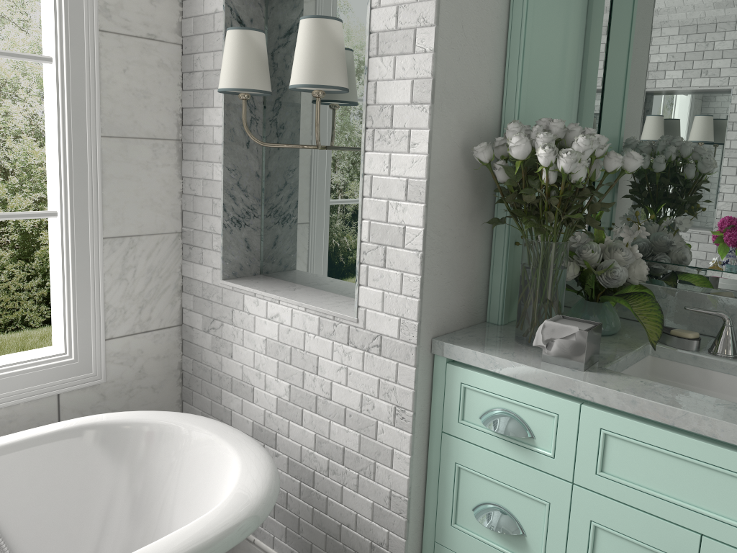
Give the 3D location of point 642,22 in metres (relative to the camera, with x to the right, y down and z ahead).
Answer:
(0.89, -0.74, 2.08)

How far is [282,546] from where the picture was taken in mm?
2305

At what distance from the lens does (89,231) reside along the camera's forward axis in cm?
229

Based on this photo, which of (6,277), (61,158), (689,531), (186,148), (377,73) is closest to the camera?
(689,531)

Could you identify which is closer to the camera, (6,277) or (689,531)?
(689,531)

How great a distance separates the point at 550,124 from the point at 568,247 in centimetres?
34

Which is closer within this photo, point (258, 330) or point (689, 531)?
point (689, 531)

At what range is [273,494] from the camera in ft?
5.73

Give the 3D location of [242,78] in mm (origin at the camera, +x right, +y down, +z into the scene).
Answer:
(-410, -558, 2083)

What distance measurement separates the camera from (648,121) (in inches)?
82.4

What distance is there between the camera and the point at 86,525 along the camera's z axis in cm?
203

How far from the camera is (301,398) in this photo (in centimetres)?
216

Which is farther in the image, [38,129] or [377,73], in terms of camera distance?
[38,129]

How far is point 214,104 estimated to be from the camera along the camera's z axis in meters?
2.35

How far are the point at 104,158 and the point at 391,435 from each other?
1403mm

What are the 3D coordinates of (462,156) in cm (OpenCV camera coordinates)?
(27, -27, 185)

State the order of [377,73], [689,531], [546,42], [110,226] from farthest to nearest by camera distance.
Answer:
[110,226]
[546,42]
[377,73]
[689,531]

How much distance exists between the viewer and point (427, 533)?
1945 mm

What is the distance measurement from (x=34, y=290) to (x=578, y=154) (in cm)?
697

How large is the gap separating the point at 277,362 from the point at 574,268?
1.05 meters

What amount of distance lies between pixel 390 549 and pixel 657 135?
156cm

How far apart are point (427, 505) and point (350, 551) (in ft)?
1.10

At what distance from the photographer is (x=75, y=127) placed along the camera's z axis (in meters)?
2.20
